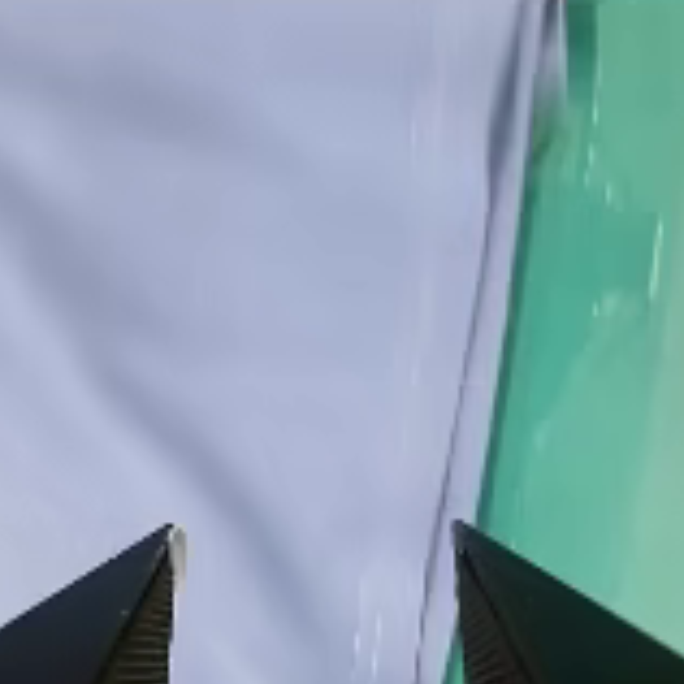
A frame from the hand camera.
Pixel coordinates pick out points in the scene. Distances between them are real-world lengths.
distance from point column 638, row 642 to point column 616, row 681?
Answer:
1.3 cm.
distance from point column 504, row 625 to point column 551, row 638?
Answer:
1.5 cm.
distance from point column 19, row 681 to point column 6, row 426?
Answer:
23.6 cm.
Find the distance between point column 551, row 638 and the camera.
Answer:
12.4 cm.
Which is closer to where the photo was taken from, point column 616, row 681 or point column 482, row 560?
Answer:
Point column 616, row 681.
Looking at this photo, would you say point column 19, row 681 is nearer to the camera than point column 504, row 625?
Answer:
Yes.
